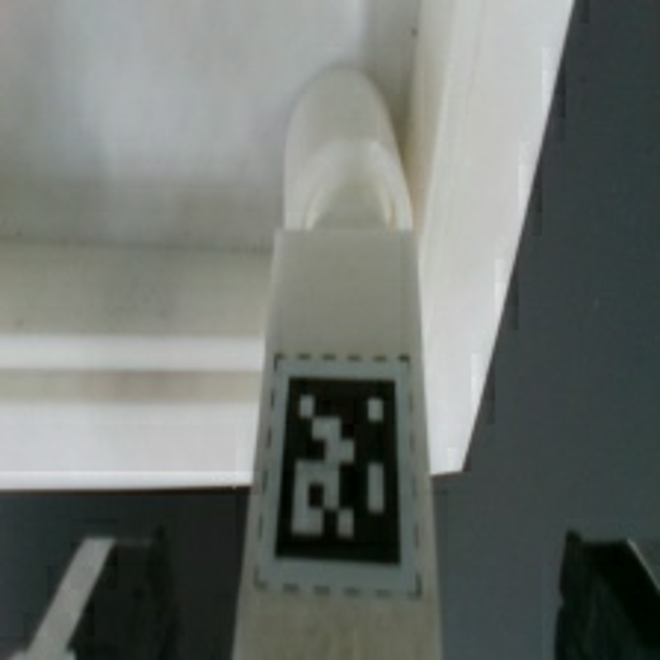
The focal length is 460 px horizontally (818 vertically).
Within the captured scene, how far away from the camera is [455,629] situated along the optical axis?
0.245m

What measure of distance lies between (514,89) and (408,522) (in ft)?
0.223

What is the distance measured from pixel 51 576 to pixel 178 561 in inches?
2.10

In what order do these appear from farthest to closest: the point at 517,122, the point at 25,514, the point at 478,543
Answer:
the point at 478,543
the point at 25,514
the point at 517,122

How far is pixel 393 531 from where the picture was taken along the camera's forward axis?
0.255ft

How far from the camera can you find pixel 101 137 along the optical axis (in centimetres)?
13.3

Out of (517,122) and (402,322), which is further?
(517,122)

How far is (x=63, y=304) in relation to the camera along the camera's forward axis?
13.1 cm

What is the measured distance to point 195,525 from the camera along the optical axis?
198 millimetres

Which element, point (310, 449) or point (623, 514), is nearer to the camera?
point (310, 449)

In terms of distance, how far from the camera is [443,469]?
0.158m

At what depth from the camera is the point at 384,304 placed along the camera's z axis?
95 mm

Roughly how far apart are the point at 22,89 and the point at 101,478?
0.065m

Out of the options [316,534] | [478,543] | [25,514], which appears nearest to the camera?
[316,534]

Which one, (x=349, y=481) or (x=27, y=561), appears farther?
(x=27, y=561)

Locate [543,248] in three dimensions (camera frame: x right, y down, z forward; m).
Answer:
(0.073, -0.015, 0.164)

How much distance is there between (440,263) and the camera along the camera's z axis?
0.420 feet

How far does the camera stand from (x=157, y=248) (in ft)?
0.481

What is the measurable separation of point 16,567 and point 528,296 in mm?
217

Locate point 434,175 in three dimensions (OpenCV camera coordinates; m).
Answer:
(0.025, -0.021, 0.118)

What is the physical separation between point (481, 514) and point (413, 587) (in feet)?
0.498

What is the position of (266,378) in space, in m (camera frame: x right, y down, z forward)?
(-0.013, 0.006, 0.090)

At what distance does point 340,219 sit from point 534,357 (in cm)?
10.6
